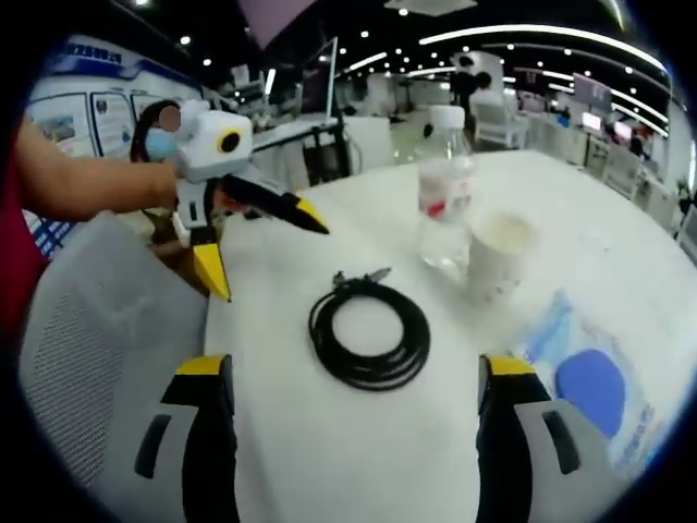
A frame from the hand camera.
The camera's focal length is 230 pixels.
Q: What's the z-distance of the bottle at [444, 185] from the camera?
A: Approximately 7.7 inches.
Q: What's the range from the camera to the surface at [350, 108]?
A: Approximately 160.5 inches.
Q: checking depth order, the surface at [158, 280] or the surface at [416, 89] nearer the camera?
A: The surface at [158, 280].
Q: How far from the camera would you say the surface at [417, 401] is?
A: Approximately 5.8 inches.
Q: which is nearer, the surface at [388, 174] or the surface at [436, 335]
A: The surface at [436, 335].
